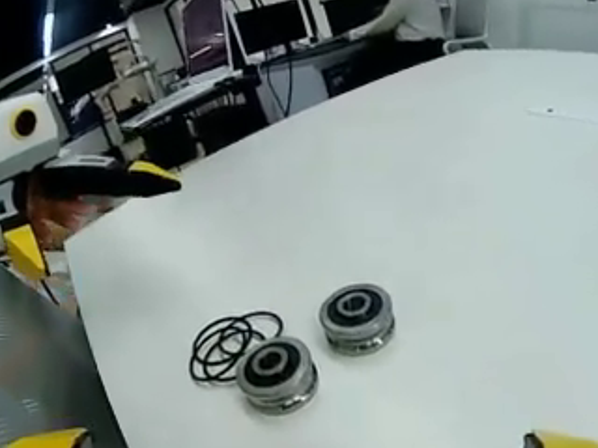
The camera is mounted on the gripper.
**Please compare pixel (228,389) and pixel (215,301) and say which is nearer to the camera.**
Closer: pixel (228,389)

**Does pixel (458,443) or pixel (17,211) sit farther from the camera?**
Pixel (17,211).

**How far away from the viewer does pixel (202,247) sit?**
Depth: 38.2 centimetres.

**Distance of pixel (404,290) from the lens?**
Close to 24.2 centimetres.

**Compute the norm of the vector from pixel (228,389) to pixel (458,288).**
Just about 15.1 centimetres.

**Work out how far pixel (458,288) is from the camera's viewpoint.**
About 22.9 centimetres from the camera.

